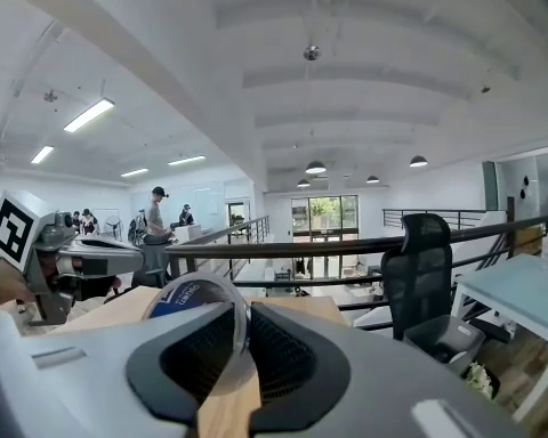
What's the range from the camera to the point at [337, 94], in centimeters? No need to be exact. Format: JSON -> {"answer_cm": 337}
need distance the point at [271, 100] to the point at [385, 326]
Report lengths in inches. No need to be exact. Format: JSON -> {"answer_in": 170}
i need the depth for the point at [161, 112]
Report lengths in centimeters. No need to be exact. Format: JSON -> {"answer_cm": 311}
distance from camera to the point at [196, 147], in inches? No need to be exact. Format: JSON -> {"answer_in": 209}
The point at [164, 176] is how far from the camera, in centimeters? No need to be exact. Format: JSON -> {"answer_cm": 556}
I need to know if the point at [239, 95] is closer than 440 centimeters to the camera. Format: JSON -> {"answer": true}
